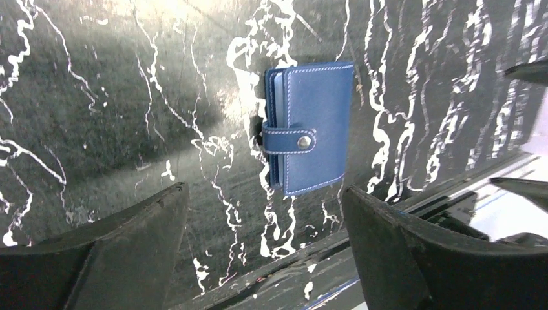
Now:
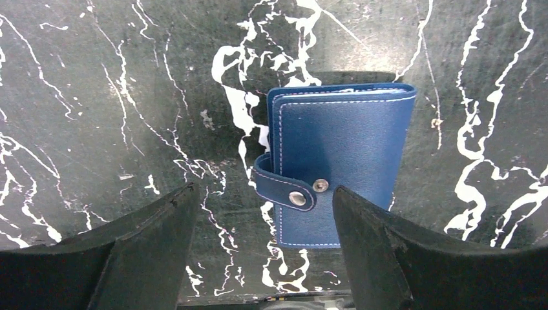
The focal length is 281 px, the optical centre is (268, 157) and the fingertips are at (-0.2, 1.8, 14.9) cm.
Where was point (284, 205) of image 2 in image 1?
[292, 153]
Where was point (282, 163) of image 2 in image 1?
[290, 118]
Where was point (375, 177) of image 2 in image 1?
[338, 127]
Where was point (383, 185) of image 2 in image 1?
[342, 133]
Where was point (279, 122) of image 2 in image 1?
[288, 87]
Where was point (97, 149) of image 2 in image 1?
[116, 141]
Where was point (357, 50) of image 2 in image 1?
[315, 40]
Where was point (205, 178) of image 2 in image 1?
[216, 154]
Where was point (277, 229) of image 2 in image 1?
[284, 181]
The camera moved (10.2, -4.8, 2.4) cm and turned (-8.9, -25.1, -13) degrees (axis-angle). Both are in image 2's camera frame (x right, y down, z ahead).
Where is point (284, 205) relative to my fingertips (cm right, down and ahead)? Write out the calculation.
Match in image 1: (292, 153)
Lens distortion: small
Corrected for the turn = (292, 153) rotated by (8.9, 25.1, 13) degrees = (436, 127)
Parallax in x = 436 - 284 = 152 px
Pixels from centre = 436 - 268 = 168 px
Depth = (focal length * move right - pixels from centre * move ahead) / parallax = (281 * 10.2 - 168 * 2.4) / 152 = (2866.2 - 403.2) / 152 = 2463 / 152 = 16.2 cm
Right of the camera = (x - centre x) * depth / focal length = (284 - 268) * 16.2 / 281 = 0.9 cm
Down from the camera = (y - centre y) * depth / focal length = (205 - 157) * 16.2 / 281 = 2.8 cm
Offset = (right, down, depth) - fingertips = (0.9, 2.8, 16.2) - (-0.2, 1.8, 14.9) = (1.1, 1.0, 1.3) cm
Between the fingers? maybe
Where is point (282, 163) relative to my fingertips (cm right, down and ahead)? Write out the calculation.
Match in image 1: (290, 118)
Lens distortion: small
Corrected for the turn = (290, 118) rotated by (8.9, 25.1, 13) degrees = (446, 85)
Parallax in x = 446 - 282 = 164 px
Pixels from centre = 446 - 268 = 178 px
Depth = (focal length * move right - pixels from centre * move ahead) / parallax = (281 * 10.2 - 178 * 2.4) / 164 = (2866.2 - 427.2) / 164 = 2439 / 164 = 14.9 cm
Right of the camera = (x - centre x) * depth / focal length = (282 - 268) * 14.9 / 281 = 0.7 cm
Down from the camera = (y - centre y) * depth / focal length = (163 - 157) * 14.9 / 281 = 0.3 cm
Offset = (right, down, depth) - fingertips = (0.7, 0.3, 14.9) - (-0.2, 1.8, 14.9) = (0.9, -1.5, 0.0) cm
Between the fingers? maybe
